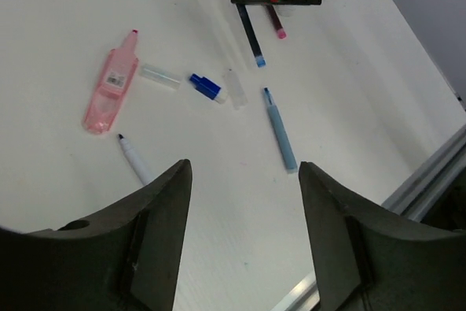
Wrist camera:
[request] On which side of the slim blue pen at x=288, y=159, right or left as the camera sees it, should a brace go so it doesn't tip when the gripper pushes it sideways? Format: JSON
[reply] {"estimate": "right"}
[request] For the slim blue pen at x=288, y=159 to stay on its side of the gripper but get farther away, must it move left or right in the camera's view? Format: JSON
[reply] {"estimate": "right"}
